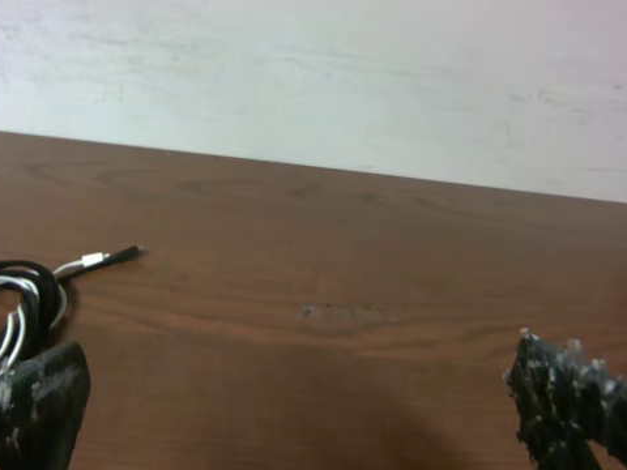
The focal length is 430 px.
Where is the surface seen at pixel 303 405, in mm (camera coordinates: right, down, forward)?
(-7, 113, 281)

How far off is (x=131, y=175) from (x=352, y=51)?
320mm

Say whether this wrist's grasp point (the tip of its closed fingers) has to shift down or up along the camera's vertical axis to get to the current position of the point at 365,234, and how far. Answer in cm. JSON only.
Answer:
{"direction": "up", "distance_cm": 3.5}

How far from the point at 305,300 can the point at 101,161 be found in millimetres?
358

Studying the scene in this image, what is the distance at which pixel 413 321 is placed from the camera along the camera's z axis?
0.36m

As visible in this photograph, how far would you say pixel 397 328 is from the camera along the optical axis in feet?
1.17

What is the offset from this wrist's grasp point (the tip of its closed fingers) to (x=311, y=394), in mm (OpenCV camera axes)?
(4, 75, 195)

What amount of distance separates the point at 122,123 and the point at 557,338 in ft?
1.88

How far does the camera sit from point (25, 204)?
0.44 meters

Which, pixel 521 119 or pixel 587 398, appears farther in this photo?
pixel 521 119

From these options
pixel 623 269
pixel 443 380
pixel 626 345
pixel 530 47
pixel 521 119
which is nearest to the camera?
pixel 443 380

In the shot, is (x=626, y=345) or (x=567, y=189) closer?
(x=626, y=345)

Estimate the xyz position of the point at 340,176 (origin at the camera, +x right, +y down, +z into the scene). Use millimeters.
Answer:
(37, -82, 600)

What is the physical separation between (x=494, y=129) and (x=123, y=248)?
0.50 metres

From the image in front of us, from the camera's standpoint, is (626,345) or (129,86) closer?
(626,345)

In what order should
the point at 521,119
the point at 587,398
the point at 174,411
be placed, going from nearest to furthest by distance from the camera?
the point at 587,398
the point at 174,411
the point at 521,119

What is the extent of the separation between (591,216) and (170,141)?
593 millimetres

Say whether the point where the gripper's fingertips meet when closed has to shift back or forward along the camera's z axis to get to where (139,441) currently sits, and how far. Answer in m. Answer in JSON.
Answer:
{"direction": "forward", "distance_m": 0.149}

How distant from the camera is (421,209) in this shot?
54.5cm

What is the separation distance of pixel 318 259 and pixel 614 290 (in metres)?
0.31

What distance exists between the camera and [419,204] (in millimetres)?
559

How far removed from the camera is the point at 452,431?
0.922 feet

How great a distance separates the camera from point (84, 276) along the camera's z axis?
1.166ft

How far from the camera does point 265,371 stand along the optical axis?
30.0 cm

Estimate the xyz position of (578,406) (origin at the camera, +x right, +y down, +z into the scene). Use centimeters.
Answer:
(4.7, 3.0, 7.7)

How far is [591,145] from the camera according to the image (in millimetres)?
609

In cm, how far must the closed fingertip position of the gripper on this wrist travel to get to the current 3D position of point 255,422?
19.3
